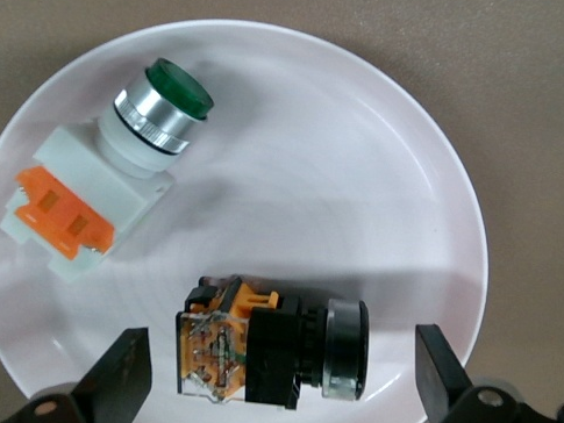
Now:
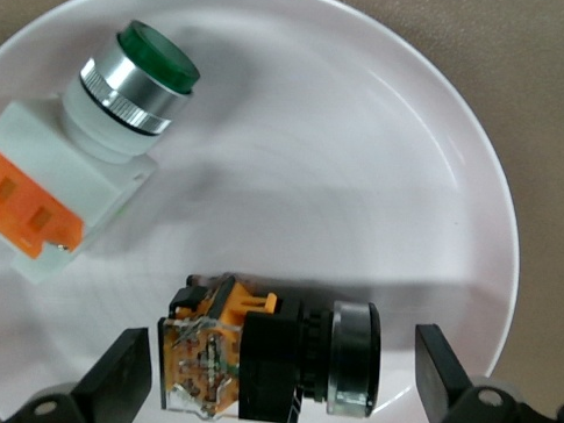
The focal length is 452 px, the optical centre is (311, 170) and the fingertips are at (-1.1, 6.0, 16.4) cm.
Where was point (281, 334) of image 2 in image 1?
[282, 327]
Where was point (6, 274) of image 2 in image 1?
[43, 274]
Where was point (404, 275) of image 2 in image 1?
[390, 273]
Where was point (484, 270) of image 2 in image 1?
[459, 269]
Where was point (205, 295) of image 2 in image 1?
[215, 294]
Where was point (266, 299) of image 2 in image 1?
[269, 296]
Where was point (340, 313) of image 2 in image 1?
[333, 310]
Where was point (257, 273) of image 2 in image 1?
[261, 274]
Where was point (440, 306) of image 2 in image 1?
[422, 300]
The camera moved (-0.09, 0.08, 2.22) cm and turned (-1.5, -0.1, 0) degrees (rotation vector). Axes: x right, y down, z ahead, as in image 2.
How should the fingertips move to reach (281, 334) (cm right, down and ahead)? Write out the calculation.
In image 1: (282, 327)
Lens distortion: small
With the camera's turn undone = (282, 327) rotated by (1.5, 0.1, 0) degrees = (283, 314)
Disparity in y = 314 - 334 = -20 px
Pixels from centre = 314 - 170 = 144 px
Depth = (focal length * move down - pixels from centre * move ahead) / disparity = (452 * 0.08 - 144 * 2.22) / (-20) = (36.16 - 319.68) / (-20) = -283.52 / (-20) = 14.2 cm
Right of the camera = (x - centre x) * depth / focal length = (281 - 311) * 14.2 / 452 = -0.9 cm
Down from the camera = (y - centre y) * depth / focal length = (334 - 170) * 14.2 / 452 = 5.2 cm
From the fingertips = (right, down, depth) - fingertips = (-0.9, 5.2, 14.2) - (-1.1, 6.0, 16.4) = (0.2, -0.8, -2.2) cm
Between the fingers? maybe
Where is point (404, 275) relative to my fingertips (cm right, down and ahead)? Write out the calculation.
In image 1: (390, 273)
Lens distortion: small
With the camera's turn undone = (390, 273) rotated by (1.5, 0.1, 0) degrees = (390, 261)
Disparity in x = 390 - 404 = -14 px
Pixels from centre = 390 - 311 = 79 px
Depth = (focal length * move right - pixels from centre * move ahead) / disparity = (452 * (-0.09) - 79 * 2.22) / (-14) = (-40.68 - 175.38) / (-14) = -216.06 / (-14) = 15.4 cm
Right of the camera = (x - centre x) * depth / focal length = (404 - 311) * 15.4 / 452 = 3.2 cm
Down from the camera = (y - centre y) * depth / focal length = (275 - 170) * 15.4 / 452 = 3.6 cm
From the fingertips = (right, down, depth) - fingertips = (3.2, 3.6, 15.4) - (-1.1, 6.0, 16.4) = (4.3, -2.4, -1.0) cm
Between the fingers? no
